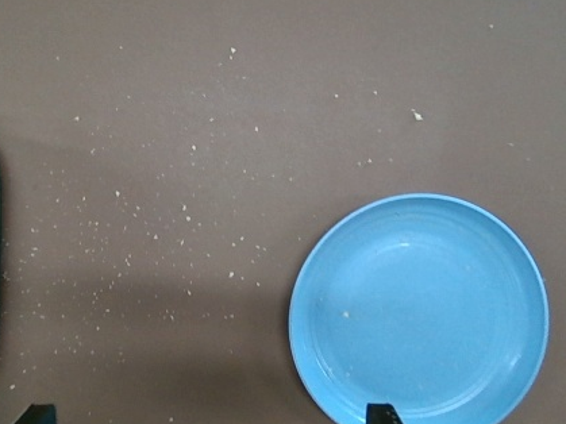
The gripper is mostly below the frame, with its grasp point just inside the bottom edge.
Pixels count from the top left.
(1) Please say distance from gripper finger tip until the blue plate seen at (x=420, y=303). I need it in inches.
Solution: 11.5 in
